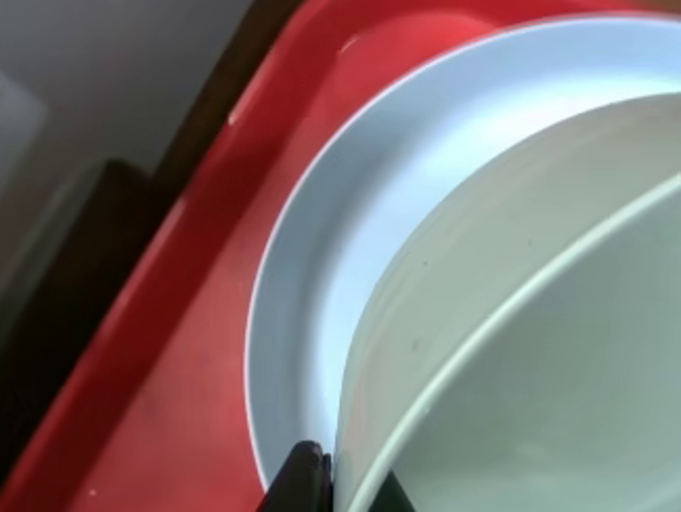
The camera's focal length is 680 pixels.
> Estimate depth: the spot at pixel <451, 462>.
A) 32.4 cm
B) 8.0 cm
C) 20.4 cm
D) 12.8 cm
D
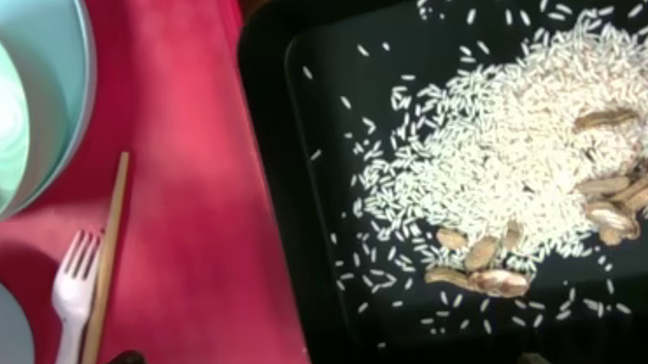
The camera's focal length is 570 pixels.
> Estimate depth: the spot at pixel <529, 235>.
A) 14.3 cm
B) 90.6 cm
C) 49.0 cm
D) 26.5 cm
D
